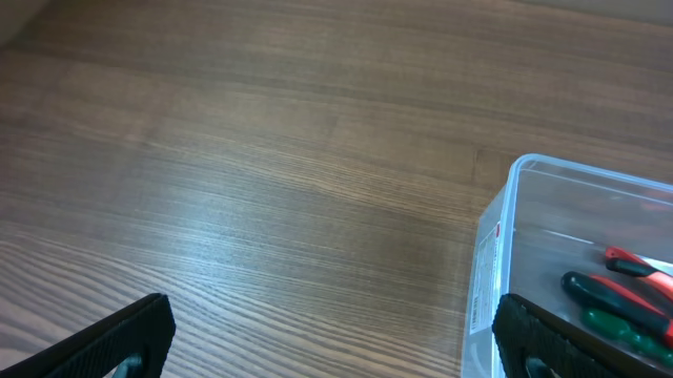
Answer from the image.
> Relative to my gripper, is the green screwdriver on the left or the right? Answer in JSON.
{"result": "right"}
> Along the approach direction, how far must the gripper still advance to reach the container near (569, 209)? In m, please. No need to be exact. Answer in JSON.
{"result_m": 0.19}
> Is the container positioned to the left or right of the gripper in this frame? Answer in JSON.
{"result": "right"}
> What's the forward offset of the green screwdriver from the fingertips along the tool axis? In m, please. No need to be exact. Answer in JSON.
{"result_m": 0.14}
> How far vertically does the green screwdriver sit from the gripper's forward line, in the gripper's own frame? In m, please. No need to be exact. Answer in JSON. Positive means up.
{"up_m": -0.16}
